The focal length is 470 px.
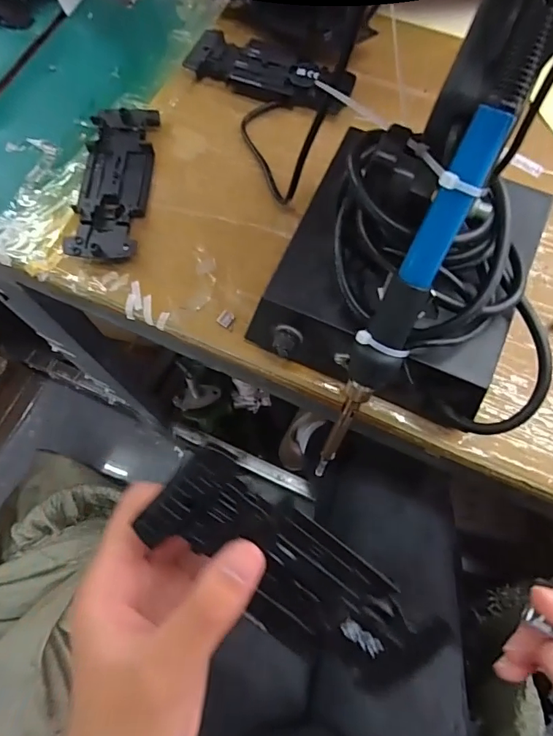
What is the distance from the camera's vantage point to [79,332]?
0.488m

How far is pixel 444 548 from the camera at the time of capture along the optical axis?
471mm

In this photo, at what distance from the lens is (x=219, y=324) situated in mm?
295

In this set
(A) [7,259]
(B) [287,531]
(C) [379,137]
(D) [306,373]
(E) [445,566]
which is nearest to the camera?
(B) [287,531]

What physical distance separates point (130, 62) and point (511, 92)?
333 mm

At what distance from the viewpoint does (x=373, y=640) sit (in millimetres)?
178

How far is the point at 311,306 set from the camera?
242 millimetres

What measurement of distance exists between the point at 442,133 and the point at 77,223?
0.764 ft

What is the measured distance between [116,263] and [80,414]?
0.936 metres

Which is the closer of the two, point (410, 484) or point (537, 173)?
point (537, 173)

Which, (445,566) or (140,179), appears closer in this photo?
(140,179)

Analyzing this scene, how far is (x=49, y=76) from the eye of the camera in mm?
369

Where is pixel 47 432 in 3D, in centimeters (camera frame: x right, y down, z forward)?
(-54.4, 15.4, 112.7)

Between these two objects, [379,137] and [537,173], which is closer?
[379,137]

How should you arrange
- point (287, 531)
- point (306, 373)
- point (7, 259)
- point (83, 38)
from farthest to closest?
point (83, 38) > point (7, 259) > point (306, 373) > point (287, 531)

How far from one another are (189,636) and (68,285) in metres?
0.235

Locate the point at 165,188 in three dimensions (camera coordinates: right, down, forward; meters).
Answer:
(-0.077, -0.124, 0.328)

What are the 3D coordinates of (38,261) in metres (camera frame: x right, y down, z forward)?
(-0.156, -0.070, 0.311)

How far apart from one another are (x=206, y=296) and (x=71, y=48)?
0.834 feet

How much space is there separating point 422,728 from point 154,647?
352mm

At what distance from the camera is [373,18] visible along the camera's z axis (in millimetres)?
351

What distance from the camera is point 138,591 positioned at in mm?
180

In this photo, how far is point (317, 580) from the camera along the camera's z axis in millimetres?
172
